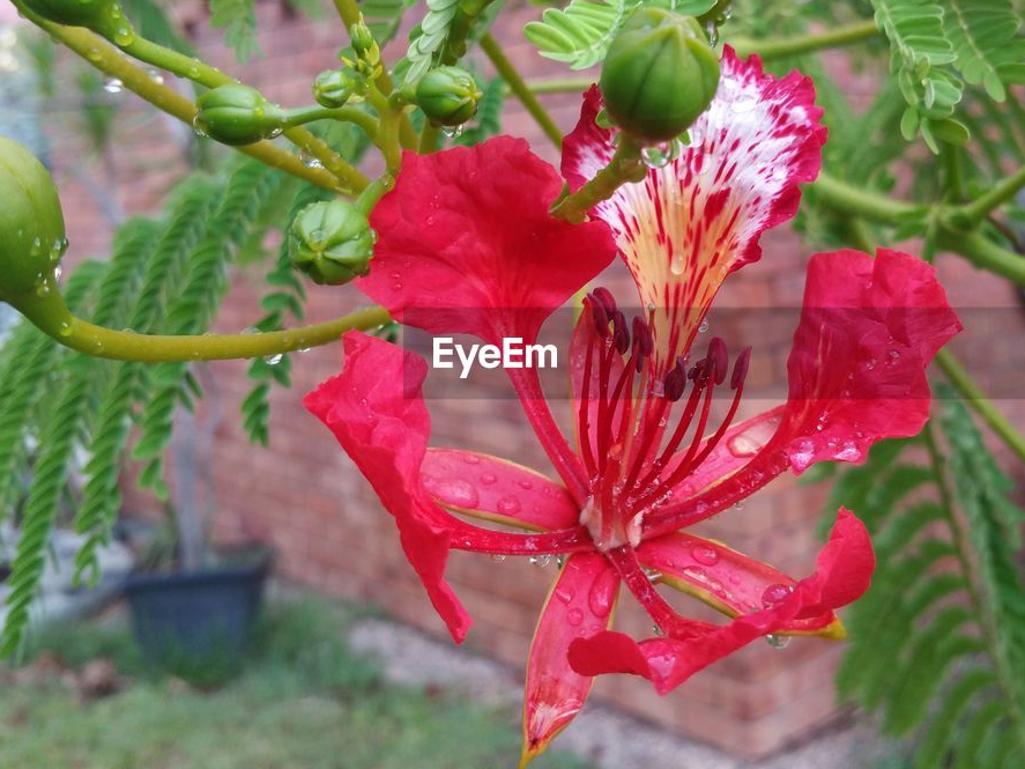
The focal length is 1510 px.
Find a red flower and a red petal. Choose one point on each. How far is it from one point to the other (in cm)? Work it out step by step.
Red flower: pixel (633, 387), depth: about 24.8 cm
Red petal: pixel (705, 193), depth: about 23.8 cm
Gap in the image plane: about 3.3 cm
Depth gap = 24.8 - 23.8 = 1.0 cm
Straight-line distance = sqrt(gap in the image plane^2 + depth gap^2) = sqrt(3.3^2 + 1.0^2) = 3.4 cm
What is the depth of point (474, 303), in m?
0.225
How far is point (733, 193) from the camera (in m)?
0.237
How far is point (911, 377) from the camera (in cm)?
23.5
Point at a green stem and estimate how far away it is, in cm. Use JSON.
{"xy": [202, 342], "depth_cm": 20.4}
